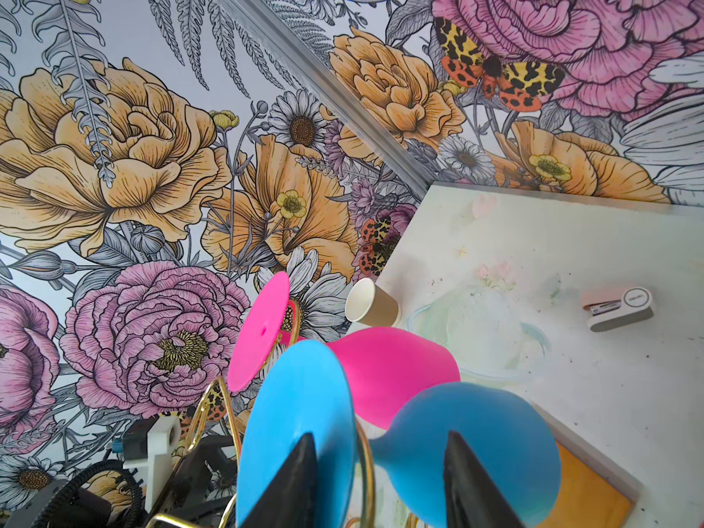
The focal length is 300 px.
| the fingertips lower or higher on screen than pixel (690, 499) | Higher. |
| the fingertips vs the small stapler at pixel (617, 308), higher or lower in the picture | Lower. |
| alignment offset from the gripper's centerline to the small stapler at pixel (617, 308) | 0.266 m right and 0.086 m down. |
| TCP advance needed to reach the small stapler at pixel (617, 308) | 0.214 m. |
